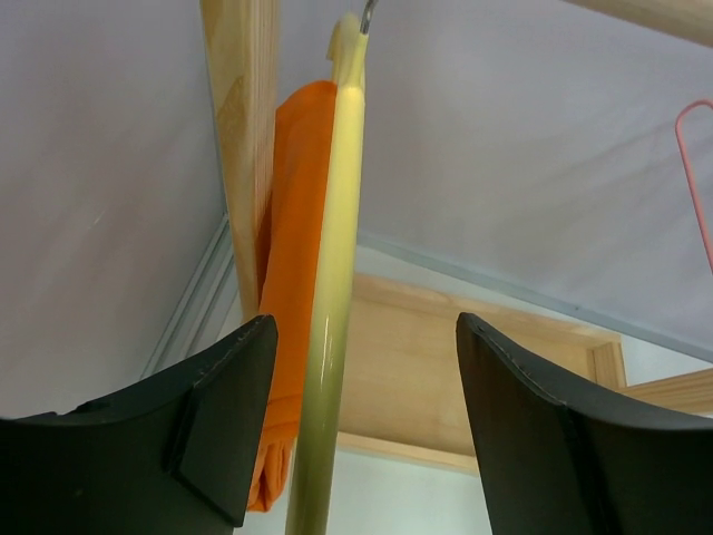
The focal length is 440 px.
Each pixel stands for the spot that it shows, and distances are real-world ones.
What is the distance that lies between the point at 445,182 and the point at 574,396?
1.773 feet

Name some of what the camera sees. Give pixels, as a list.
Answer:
- yellow hanger [332,279]

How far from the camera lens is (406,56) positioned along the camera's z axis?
0.457 meters

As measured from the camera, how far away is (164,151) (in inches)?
18.14

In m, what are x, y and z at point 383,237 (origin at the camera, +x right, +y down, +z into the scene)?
(0.036, -0.051, 0.737)

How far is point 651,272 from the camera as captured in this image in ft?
2.143

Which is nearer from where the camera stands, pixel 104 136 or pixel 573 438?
pixel 573 438

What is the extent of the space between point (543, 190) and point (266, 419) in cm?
49.3

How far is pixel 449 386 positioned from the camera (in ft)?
2.080

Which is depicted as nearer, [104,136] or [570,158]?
[104,136]

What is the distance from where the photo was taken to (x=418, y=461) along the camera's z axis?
544 mm

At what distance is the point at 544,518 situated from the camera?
7.7cm

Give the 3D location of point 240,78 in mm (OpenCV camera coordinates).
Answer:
(-45, -70, 161)

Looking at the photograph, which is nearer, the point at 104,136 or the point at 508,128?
the point at 104,136

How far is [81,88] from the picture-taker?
30.5cm

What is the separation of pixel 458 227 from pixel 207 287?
39.2 centimetres

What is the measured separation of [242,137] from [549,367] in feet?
0.504

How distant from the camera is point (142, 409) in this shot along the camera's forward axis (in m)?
0.071
